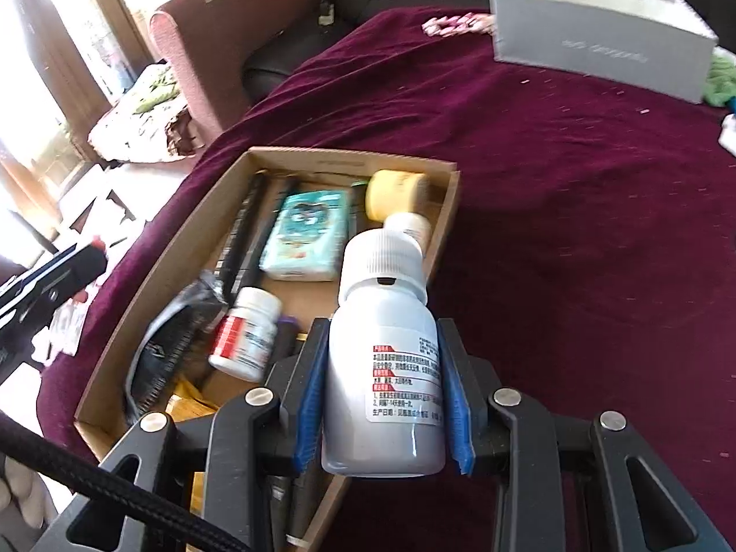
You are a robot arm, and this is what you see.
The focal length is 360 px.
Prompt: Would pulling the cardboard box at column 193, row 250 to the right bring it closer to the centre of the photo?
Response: yes

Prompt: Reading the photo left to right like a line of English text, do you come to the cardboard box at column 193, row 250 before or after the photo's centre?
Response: before

